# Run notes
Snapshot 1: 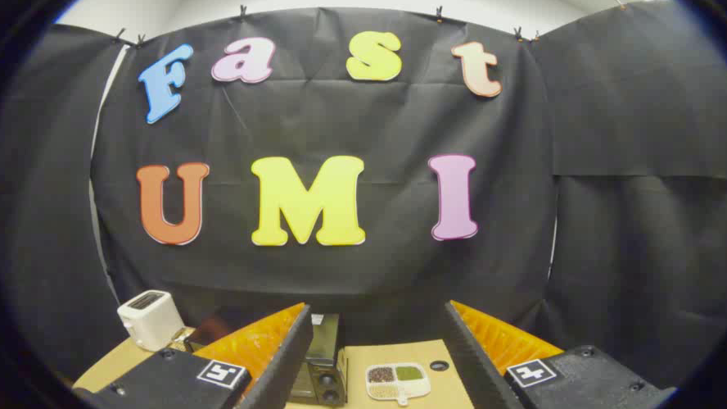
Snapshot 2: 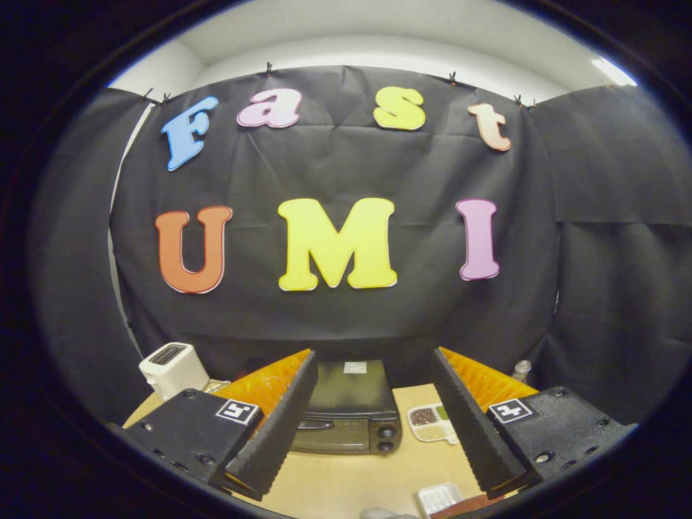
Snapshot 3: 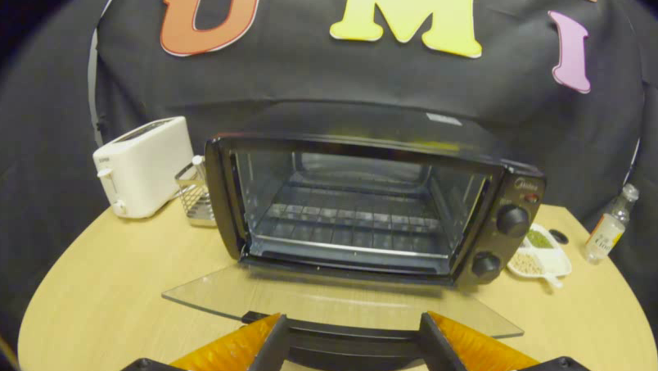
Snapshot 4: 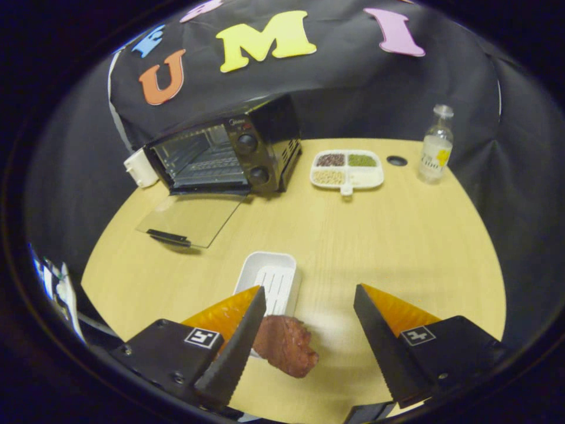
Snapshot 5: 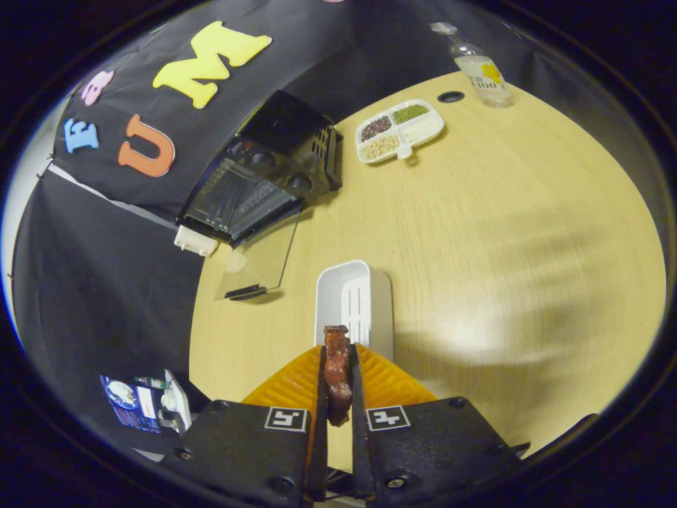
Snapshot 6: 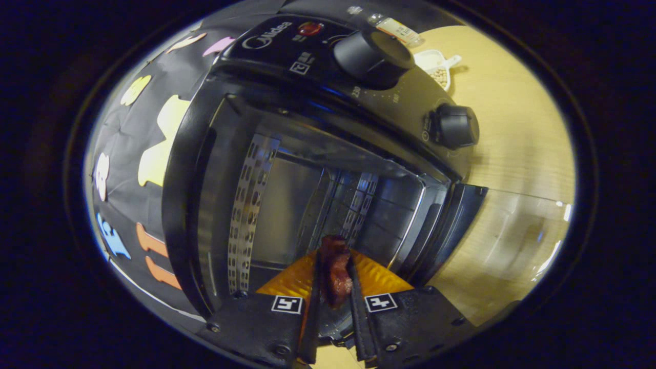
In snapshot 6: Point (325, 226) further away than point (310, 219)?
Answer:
No
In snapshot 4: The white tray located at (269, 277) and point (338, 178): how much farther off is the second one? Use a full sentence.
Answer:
Behind the white tray located at (269, 277), at a greater camera distance, sits point (338, 178), by 0.123 m.
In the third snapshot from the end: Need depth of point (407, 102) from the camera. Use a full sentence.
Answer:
In camera coordinates, point (407, 102) has a depth of 0.440 m.
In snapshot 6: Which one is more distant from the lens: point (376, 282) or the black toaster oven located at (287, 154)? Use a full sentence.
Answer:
Checking point (376, 282) against the black toaster oven located at (287, 154), the farther from the camera turns out to be the black toaster oven located at (287, 154).
